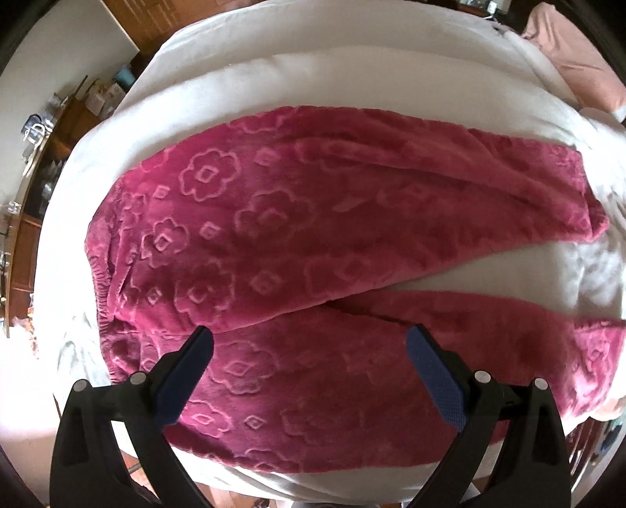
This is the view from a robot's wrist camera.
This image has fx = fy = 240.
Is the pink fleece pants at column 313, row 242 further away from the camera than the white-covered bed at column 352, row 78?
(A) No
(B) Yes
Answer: A
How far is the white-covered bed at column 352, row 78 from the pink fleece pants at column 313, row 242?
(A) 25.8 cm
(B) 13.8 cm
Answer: A
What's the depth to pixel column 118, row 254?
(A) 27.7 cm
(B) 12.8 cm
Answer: A
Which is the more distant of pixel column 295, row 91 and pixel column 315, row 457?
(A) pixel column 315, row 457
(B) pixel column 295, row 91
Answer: B
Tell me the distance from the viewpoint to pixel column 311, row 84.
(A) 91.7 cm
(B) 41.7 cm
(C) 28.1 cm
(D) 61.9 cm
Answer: C
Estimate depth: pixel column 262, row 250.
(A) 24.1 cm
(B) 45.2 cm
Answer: A
